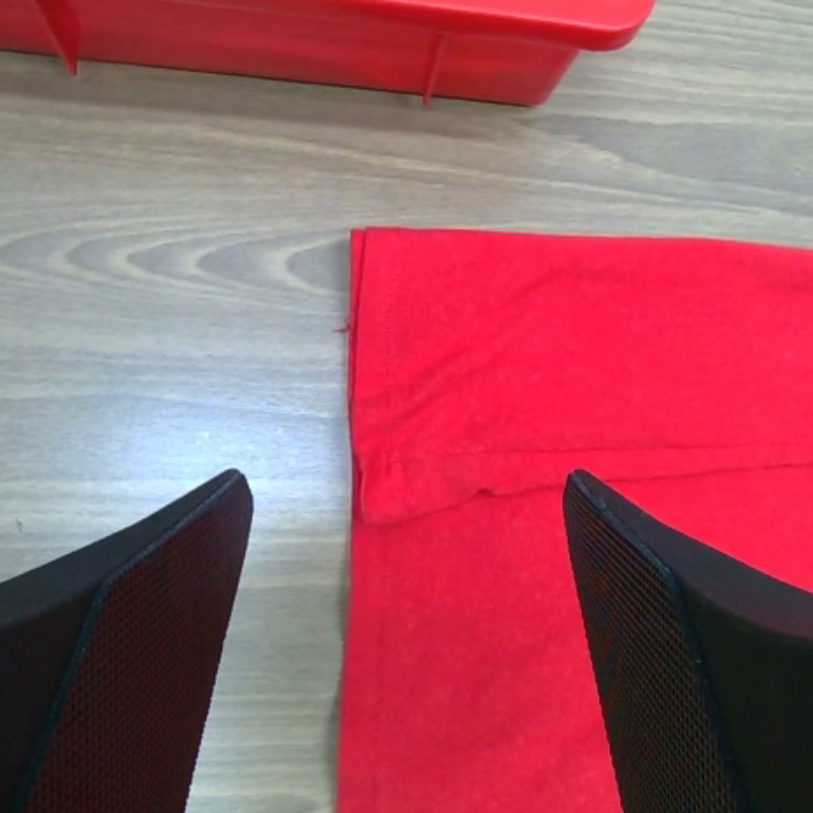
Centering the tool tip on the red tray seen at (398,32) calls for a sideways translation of 0.6 cm to the left.
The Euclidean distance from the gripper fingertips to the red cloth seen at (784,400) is 23.6 cm.
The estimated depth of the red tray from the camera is 25.9 cm.
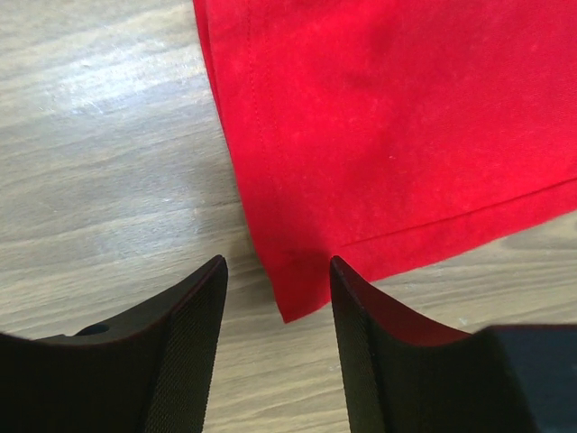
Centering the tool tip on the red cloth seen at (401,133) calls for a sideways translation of 5.1 cm to the right.
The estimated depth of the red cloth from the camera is 14.0 cm.
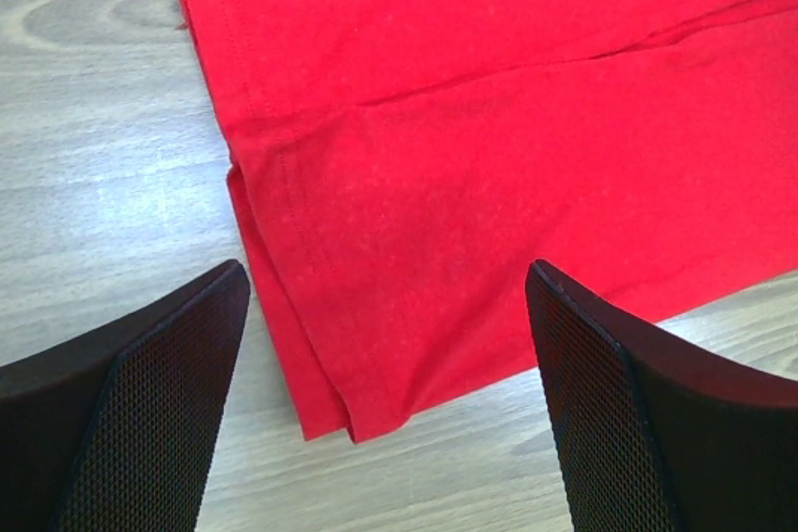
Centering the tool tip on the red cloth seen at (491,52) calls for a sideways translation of 4.2 cm to the right.
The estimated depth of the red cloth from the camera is 25.2 cm.
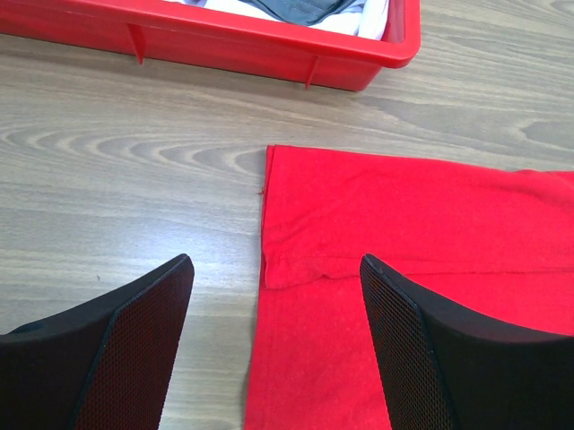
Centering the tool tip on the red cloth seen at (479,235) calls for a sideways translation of 18.6 cm to the right.
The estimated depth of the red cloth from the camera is 32.9 cm.
